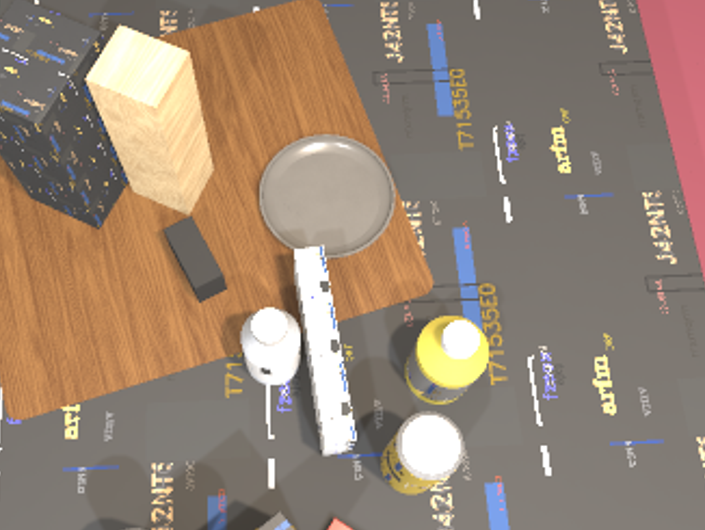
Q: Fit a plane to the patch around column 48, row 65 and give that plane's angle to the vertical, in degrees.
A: about 90°
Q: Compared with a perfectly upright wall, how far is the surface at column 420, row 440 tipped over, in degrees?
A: about 90°
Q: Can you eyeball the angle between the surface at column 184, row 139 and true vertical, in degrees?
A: about 0°
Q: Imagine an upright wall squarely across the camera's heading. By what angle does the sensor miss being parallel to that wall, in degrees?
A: about 69°
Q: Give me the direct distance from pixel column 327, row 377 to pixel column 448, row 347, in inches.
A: about 4 inches
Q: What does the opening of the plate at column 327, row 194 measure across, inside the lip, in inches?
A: about 5 inches
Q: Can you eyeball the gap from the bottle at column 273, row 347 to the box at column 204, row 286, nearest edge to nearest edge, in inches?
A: about 2 inches
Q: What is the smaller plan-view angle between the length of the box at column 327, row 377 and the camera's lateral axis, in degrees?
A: about 80°
